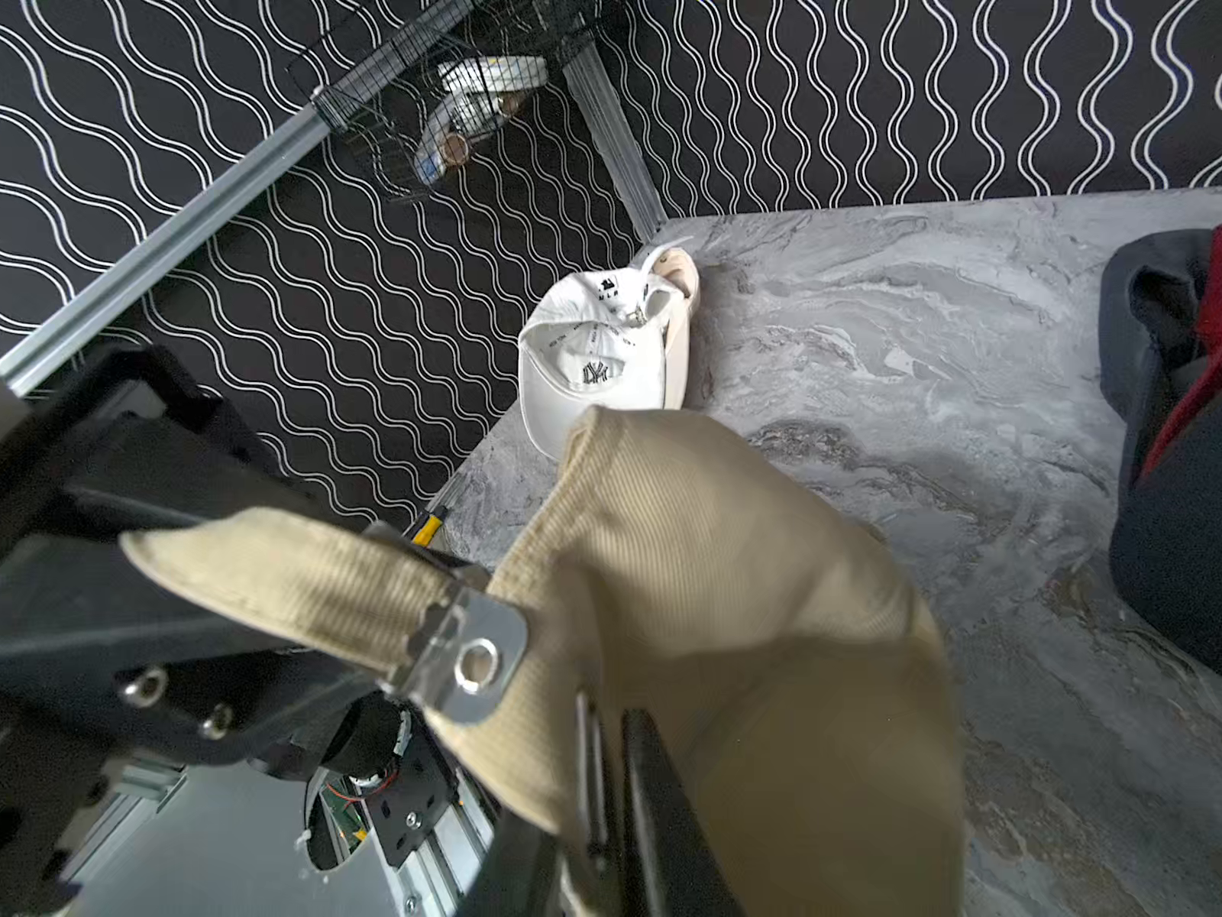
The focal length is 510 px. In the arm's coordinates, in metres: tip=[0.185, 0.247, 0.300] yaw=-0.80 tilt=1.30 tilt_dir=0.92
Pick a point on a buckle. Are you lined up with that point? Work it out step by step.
Buckle: at (473, 659)
Spot straight below the gripper: (604, 741)
Error right in the image ≈ -0.009 m
Error up in the image ≈ 0.004 m
Image right, in the arm's axes = (cos(yaw), sin(yaw)) = (cos(-0.80), sin(-0.80)) = (0.697, -0.717)
Image up, in the arm's axes = (-sin(yaw), cos(yaw)) = (0.717, 0.697)
Move = error right × image right + error up × image up = -0.009 × (0.697, -0.717) + 0.004 × (0.717, 0.697) = (-0.003, 0.009) m
Goal = tip + move = (0.185, 0.247) + (-0.003, 0.009) = (0.182, 0.256) m
Length of the move = √((-0.003)² + 0.009²) = 0.009 m
Lined up (within 0.02 m)? 0.009 < 0.02, so yes
